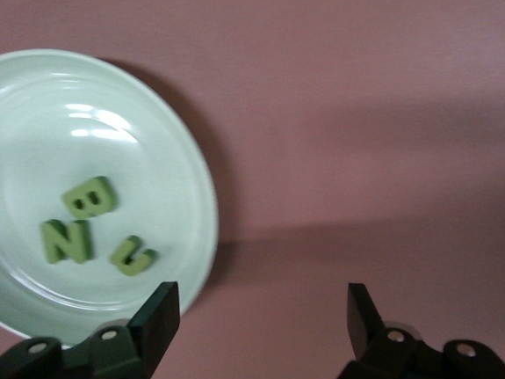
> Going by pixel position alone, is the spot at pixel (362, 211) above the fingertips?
Yes
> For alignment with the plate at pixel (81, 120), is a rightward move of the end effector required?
No
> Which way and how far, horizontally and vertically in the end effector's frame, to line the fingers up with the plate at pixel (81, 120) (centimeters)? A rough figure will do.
Left by 13 cm, up by 9 cm
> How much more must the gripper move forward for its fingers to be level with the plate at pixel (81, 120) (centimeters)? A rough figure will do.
7 cm
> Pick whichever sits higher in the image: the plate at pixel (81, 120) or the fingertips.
The plate at pixel (81, 120)
